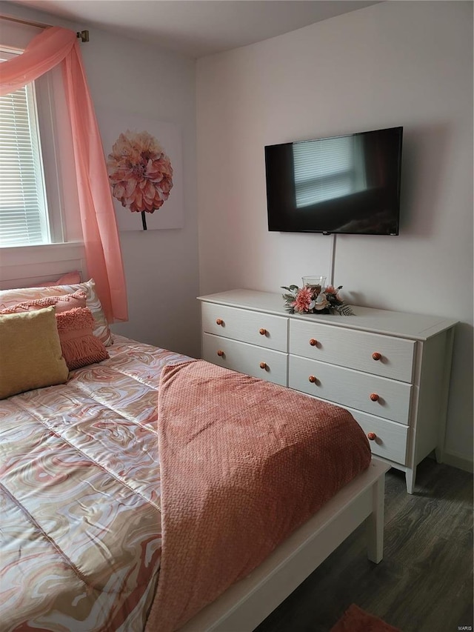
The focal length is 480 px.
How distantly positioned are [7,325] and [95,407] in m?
0.60

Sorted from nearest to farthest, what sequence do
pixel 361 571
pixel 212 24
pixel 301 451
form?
pixel 301 451 → pixel 361 571 → pixel 212 24

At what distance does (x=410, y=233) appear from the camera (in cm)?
274

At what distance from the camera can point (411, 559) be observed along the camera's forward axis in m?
2.02

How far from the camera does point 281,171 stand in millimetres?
3166

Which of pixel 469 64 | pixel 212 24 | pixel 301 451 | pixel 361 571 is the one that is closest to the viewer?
pixel 301 451

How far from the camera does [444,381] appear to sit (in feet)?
8.70

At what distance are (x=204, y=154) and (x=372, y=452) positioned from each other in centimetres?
252

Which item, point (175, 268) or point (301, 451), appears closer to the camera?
point (301, 451)

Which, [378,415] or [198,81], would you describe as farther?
[198,81]

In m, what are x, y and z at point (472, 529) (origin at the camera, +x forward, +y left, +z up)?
(2.20, -1.09, -0.99)

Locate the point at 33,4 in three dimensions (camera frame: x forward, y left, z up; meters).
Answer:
(2.66, 1.13, 1.74)

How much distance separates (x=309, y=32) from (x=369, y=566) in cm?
299

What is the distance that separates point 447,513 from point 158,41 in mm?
3359

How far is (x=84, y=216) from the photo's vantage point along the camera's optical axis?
300 centimetres

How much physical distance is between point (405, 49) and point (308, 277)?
1.37m

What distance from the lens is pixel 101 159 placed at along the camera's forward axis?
2.96m

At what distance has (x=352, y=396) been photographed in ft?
8.68

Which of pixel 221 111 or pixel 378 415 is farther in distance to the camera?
pixel 221 111

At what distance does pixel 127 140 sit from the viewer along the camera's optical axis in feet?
10.7

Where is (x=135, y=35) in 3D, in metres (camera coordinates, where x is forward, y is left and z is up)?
(3.14, 0.67, 1.85)

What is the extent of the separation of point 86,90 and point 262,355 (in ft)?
6.43

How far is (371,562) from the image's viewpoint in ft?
6.57
